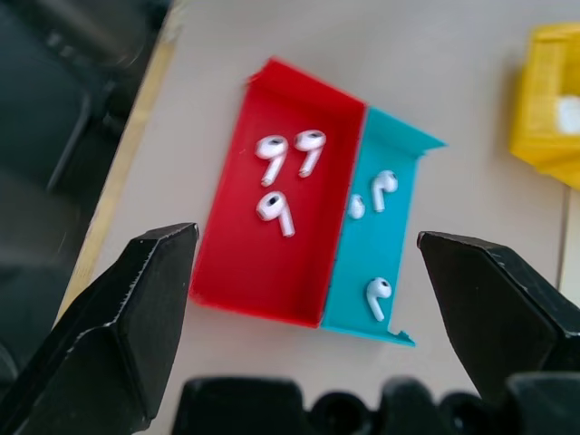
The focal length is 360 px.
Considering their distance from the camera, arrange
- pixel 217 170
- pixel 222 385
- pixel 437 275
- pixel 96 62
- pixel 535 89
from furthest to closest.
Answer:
pixel 96 62 > pixel 535 89 > pixel 217 170 > pixel 437 275 > pixel 222 385

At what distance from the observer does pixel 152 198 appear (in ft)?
0.697

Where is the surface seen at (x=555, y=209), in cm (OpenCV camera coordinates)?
(27.1, -0.4, 35.6)

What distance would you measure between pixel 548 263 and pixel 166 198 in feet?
1.168

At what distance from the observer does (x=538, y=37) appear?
0.320 m

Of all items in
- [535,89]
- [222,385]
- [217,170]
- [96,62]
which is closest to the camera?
[222,385]

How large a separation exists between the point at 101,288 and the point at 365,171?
0.766 ft

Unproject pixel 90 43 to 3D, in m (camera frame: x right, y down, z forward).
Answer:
(-0.209, -0.182, 0.380)

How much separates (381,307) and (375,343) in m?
0.026

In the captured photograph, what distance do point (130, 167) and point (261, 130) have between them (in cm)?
8.6

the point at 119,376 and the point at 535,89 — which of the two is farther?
the point at 535,89

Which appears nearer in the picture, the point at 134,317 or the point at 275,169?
the point at 134,317

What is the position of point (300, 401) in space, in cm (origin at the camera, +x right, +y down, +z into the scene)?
(0.2, 2.6, 4.9)

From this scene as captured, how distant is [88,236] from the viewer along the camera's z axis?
19.8 centimetres

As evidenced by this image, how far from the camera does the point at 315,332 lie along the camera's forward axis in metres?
0.241

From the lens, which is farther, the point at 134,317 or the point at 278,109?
the point at 278,109

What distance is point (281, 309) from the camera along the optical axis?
9.08 inches

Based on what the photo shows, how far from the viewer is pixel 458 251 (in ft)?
0.269

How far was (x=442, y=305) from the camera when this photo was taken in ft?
0.304

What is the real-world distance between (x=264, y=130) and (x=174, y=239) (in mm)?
174

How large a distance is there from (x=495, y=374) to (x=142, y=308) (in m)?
0.071

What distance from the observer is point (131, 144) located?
0.695ft

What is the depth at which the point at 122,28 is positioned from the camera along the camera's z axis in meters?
0.388
